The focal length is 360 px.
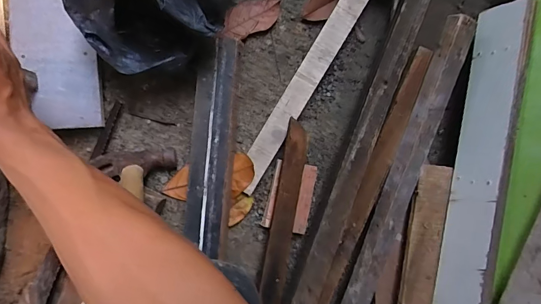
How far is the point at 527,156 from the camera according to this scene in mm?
476

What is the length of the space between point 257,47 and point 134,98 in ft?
0.64

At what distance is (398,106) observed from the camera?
504 mm

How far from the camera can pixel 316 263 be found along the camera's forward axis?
485 millimetres

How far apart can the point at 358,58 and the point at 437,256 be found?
0.31 m

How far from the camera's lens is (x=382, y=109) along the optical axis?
501mm

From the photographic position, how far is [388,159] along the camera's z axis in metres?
0.51

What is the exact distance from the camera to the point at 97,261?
211 mm

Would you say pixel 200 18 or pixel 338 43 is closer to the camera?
pixel 200 18

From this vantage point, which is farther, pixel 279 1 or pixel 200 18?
pixel 279 1

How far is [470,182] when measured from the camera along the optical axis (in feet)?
1.64

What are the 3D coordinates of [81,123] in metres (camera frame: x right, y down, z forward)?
(-0.262, -0.040, 0.474)

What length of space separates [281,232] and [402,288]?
0.19 metres

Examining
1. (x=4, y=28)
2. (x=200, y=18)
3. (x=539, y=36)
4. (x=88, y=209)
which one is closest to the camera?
(x=88, y=209)

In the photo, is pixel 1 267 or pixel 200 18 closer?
pixel 200 18

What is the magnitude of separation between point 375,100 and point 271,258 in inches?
10.14

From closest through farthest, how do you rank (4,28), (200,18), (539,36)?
(200,18) < (4,28) < (539,36)

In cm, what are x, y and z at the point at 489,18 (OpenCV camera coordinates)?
(29.3, -18.1, 50.9)

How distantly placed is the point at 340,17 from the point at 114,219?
421 mm

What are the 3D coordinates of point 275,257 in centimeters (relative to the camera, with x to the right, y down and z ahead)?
(0.5, 14.4, 49.4)

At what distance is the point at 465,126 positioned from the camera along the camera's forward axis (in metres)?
0.52

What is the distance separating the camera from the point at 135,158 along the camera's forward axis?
47.1 cm

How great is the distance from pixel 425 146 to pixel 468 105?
9.0 cm
